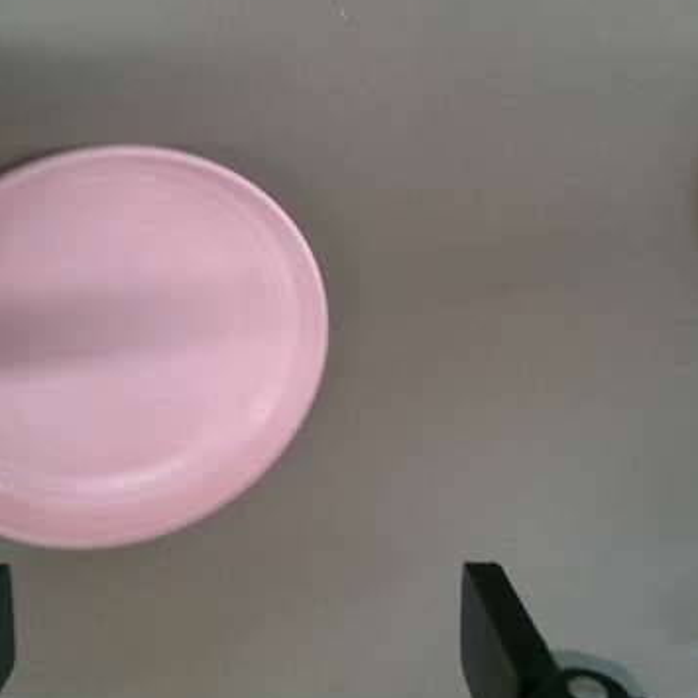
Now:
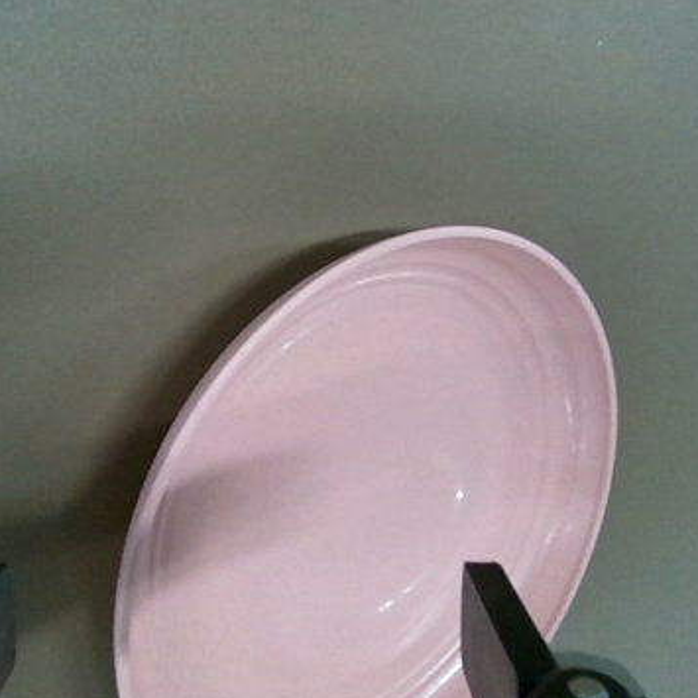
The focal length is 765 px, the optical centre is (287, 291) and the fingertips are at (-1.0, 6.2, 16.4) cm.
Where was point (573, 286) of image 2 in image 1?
[263, 199]
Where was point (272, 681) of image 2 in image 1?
[37, 437]
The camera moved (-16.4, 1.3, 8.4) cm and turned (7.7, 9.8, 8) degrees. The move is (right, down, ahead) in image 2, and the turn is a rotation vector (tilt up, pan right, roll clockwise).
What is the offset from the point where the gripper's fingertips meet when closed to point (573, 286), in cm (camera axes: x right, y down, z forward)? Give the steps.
In image 1: (263, 199)
Lens distortion: small
Without the rotation = (263, 199) rotated by (-7.7, -9.8, -8) degrees = (125, 315)
Disparity in x = 125 - 573 = -448 px
Pixels from centre = 125 - 287 = -162 px
Depth = (focal length · move right - pixels from centre · move ahead) / disparity = (765 · (-16.4) - (-162) · 8.4) / (-448) = (-12546 - (-1360.8)) / (-448) = -11185.2 / (-448) = 25.0 cm
Right of the camera = (x - centre x) · depth / focal length = (573 - 287) · 25.0 / 765 = 9.3 cm
Down from the camera = (y - centre y) · depth / focal length = (286 - 291) · 25.0 / 765 = -0.2 cm
Offset = (right, down, depth) - fingertips = (9.3, -0.2, 25.0) - (-1.0, 6.2, 16.4) = (10.3, -6.4, 8.6) cm
Would the fingertips close on that exact spot? no
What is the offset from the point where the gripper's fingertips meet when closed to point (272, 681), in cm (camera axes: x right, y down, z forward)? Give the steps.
In image 1: (37, 437)
Lens distortion: small
Without the rotation = (37, 437) rotated by (-7.7, -9.8, -8) degrees = (-98, 610)
Disparity in x = -98 - 272 = -370 px
Pixels from centre = -98 - 287 = -385 px
Depth = (focal length · move right - pixels from centre · move ahead) / disparity = (765 · (-16.4) - (-385) · 8.4) / (-370) = (-12546 - (-3234)) / (-370) = -9312 / (-370) = 25.2 cm
Right of the camera = (x - centre x) · depth / focal length = (272 - 287) · 25.2 / 765 = -0.5 cm
Down from the camera = (y - centre y) · depth / focal length = (681 - 291) · 25.2 / 765 = 12.8 cm
Offset = (right, down, depth) - fingertips = (-0.5, 12.8, 25.2) - (-1.0, 6.2, 16.4) = (0.5, 6.6, 8.8) cm
Would the fingertips close on that exact spot? no
